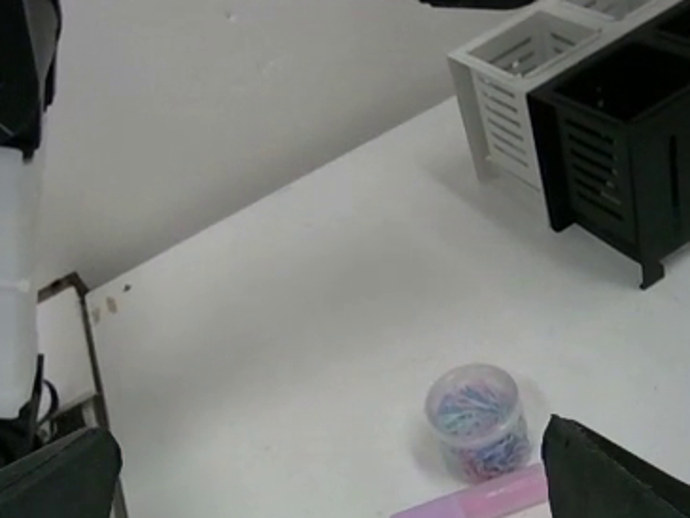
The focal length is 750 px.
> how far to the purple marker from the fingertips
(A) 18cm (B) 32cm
(B)
